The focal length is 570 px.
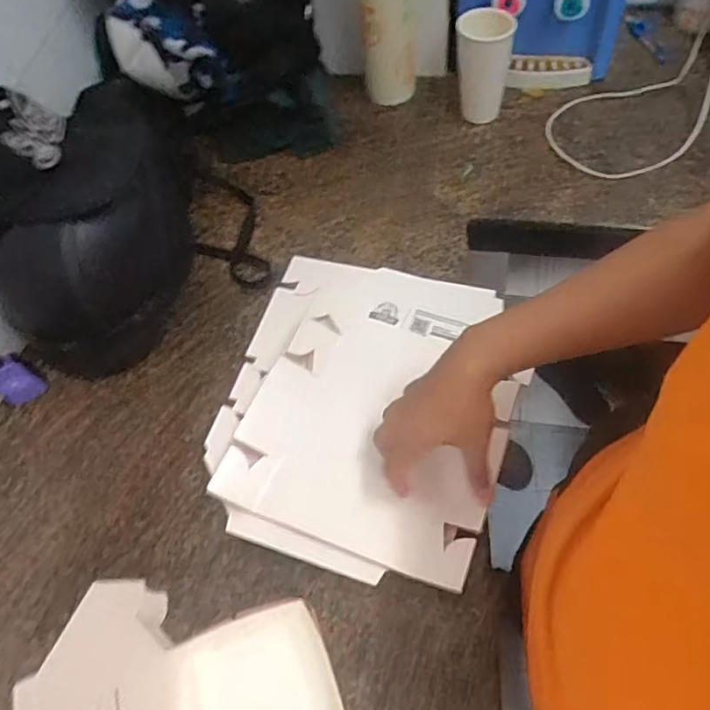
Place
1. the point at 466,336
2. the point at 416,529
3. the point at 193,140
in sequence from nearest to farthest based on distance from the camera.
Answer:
the point at 466,336 < the point at 416,529 < the point at 193,140

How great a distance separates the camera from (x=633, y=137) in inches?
34.35

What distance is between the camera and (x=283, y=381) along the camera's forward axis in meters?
0.673

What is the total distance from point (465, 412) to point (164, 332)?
451mm

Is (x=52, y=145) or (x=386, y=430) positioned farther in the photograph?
(x=52, y=145)

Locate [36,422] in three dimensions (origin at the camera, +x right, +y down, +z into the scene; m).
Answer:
(-0.391, 0.081, 0.739)

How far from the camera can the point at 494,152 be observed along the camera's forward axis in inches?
34.39

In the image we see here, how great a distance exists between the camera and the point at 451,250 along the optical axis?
2.623ft

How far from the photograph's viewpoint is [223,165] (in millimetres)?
929

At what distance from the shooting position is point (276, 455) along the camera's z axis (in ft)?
2.114

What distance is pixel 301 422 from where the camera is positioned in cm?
67.5

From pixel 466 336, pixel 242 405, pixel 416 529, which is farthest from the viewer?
pixel 242 405

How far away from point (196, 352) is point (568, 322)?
0.488 metres

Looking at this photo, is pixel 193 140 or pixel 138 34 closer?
pixel 138 34

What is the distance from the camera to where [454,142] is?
35.95 inches

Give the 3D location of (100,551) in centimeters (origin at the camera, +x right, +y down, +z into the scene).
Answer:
(-27.4, 21.1, 65.3)

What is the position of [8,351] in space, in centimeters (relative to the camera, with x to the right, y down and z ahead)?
(-42.6, -0.7, 73.4)

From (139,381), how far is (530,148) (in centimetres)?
67.8

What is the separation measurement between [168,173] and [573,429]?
1146 millimetres

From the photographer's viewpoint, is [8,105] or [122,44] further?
[122,44]

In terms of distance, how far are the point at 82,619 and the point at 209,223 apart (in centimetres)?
58.0

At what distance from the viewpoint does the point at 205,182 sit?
34.51 inches

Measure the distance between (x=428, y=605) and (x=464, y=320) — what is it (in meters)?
0.323
